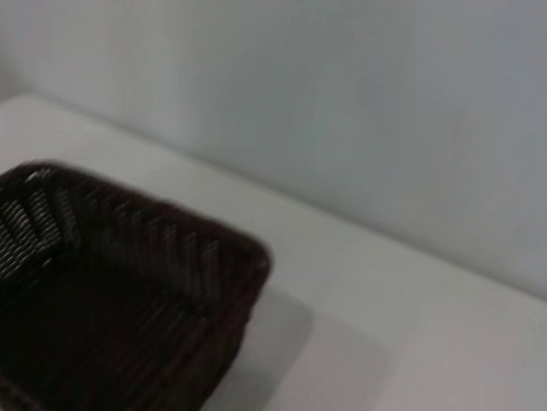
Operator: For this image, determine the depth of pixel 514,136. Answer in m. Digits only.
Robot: 0.45
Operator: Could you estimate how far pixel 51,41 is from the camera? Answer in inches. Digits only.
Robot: 28
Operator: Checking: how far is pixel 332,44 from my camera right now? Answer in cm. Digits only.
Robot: 49
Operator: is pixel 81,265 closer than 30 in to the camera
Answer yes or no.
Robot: Yes
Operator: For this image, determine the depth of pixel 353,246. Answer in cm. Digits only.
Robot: 58
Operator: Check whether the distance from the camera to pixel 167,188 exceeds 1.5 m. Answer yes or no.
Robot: No
